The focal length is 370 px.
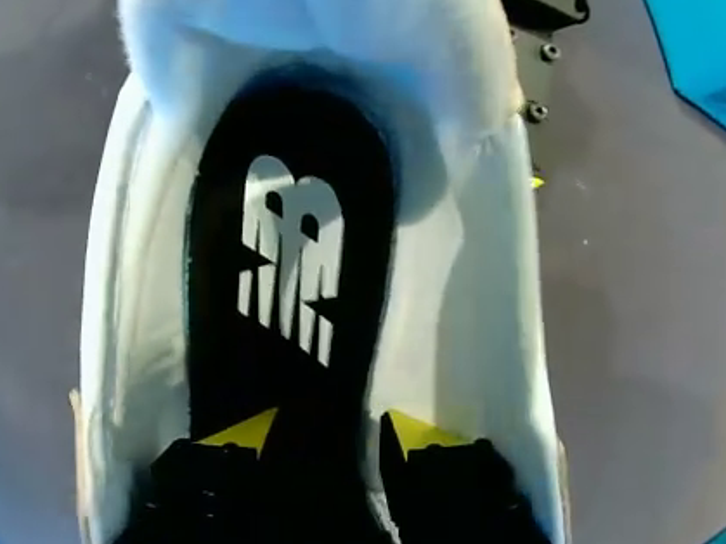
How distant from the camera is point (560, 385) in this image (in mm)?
154

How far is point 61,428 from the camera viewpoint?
0.141 m

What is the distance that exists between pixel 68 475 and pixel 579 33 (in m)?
0.406

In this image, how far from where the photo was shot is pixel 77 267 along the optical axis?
141 millimetres

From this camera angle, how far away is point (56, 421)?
0.141 meters

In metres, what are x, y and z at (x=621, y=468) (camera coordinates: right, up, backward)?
(0.163, -0.119, -0.159)

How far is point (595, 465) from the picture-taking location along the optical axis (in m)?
0.157

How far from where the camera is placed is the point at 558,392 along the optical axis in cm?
15.4

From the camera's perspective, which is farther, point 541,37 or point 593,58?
point 593,58

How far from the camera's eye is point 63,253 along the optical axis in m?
0.140

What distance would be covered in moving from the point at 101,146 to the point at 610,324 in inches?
10.76

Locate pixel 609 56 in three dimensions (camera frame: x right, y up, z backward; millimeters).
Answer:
(151, 129, -154)

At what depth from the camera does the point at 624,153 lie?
0.155m

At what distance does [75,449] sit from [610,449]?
1.017ft

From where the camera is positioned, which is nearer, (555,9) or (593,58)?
(555,9)

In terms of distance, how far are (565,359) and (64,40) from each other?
1.117 ft
